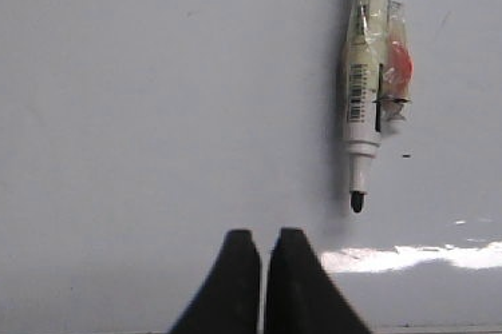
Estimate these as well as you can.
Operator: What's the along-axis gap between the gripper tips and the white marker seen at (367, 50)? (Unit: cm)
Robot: Approx. 15.2 cm.
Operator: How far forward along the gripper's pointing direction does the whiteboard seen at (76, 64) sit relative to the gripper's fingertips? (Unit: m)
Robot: Approx. 0.172 m.
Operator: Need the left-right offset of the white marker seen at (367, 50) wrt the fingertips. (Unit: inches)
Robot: Right by 1.7 in.
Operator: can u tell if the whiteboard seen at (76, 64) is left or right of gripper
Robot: Left.
